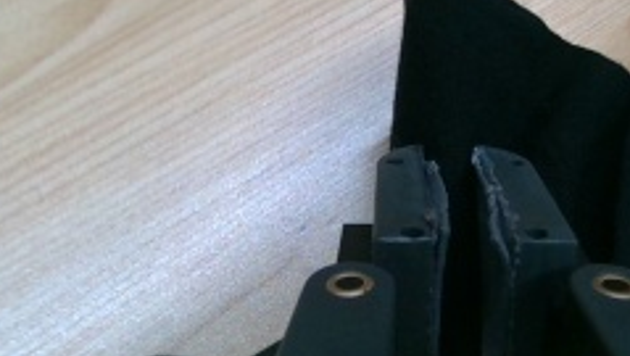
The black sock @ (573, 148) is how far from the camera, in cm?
Around 11.3 centimetres
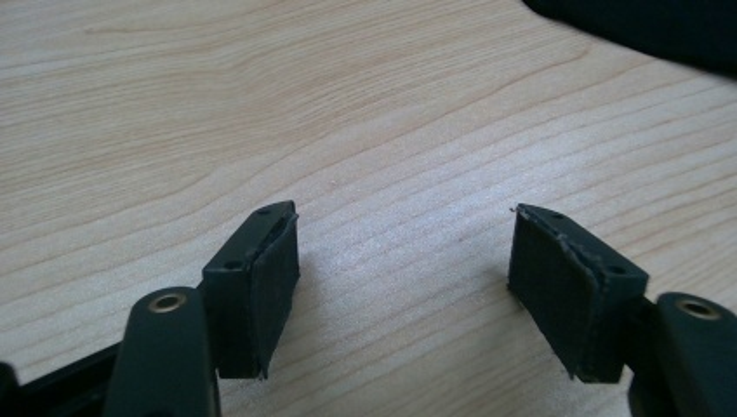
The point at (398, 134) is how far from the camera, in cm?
Around 13.3 centimetres
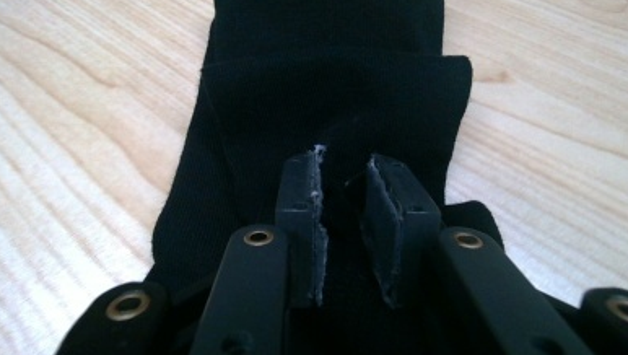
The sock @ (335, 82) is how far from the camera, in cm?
Around 10.5 centimetres
